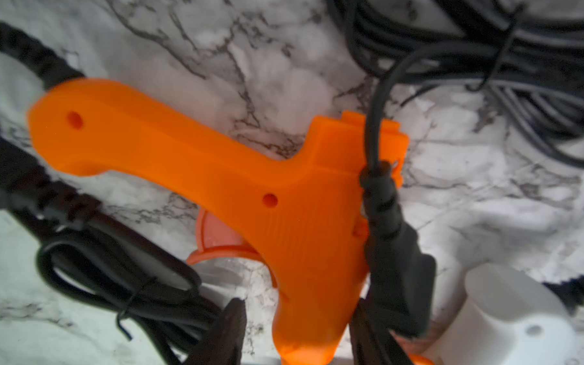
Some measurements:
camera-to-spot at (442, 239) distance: 8.7 centimeters.
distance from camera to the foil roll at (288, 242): No foil roll visible.
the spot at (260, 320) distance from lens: 11.1 centimeters.
